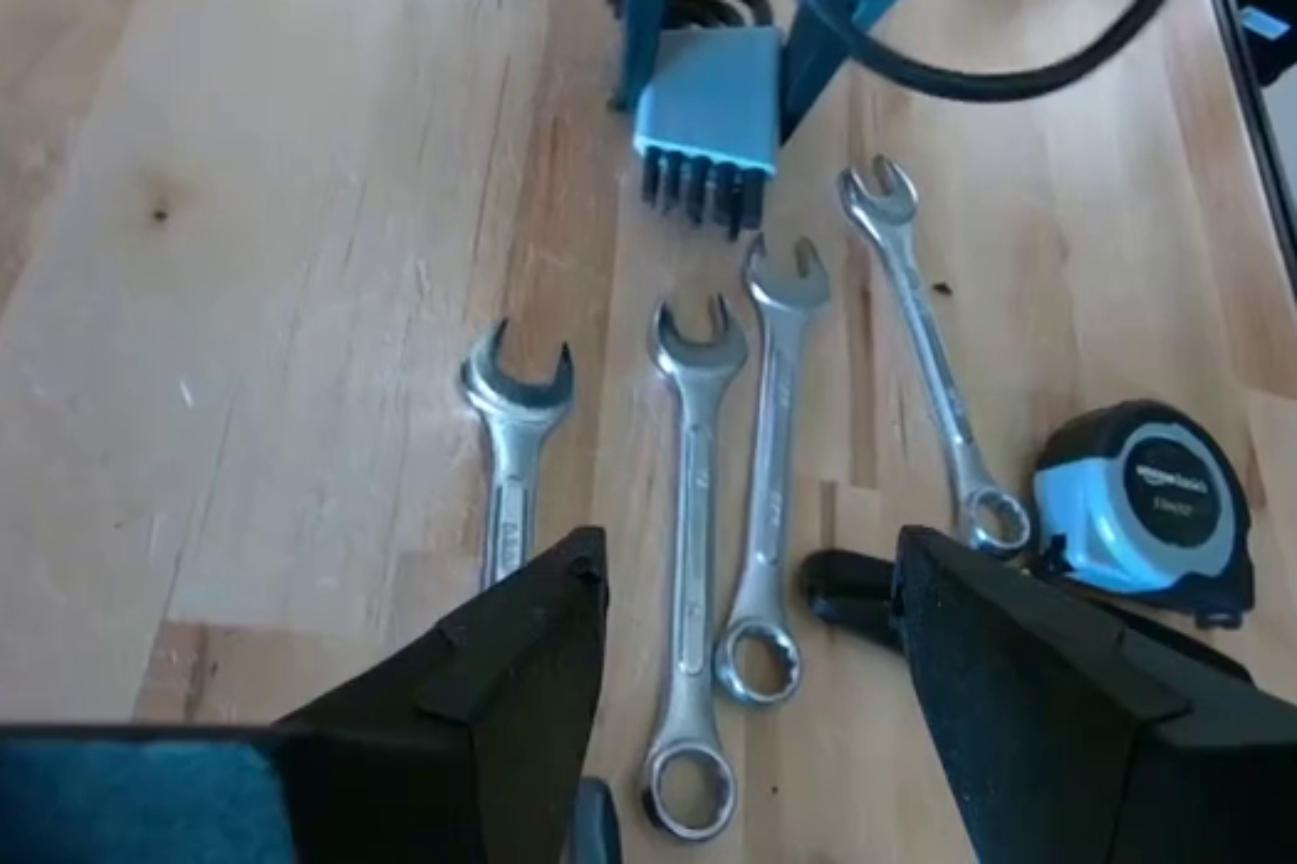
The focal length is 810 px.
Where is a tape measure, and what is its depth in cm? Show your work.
Location: (1144, 518)
Opposite edges: (1144, 402), (1144, 602)
Apparent size = 602 − 402 = 200 px
True size ≈ 6.1 cm
Distance from the camera = focal length × true size ÷ apparent size = 810 × 6.1 ÷ 200 = 24.7 cm
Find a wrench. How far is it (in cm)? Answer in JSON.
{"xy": [991, 521], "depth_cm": 24.7}
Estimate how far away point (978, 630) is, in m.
0.08
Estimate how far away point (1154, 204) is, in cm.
34.5
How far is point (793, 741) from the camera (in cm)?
20.2
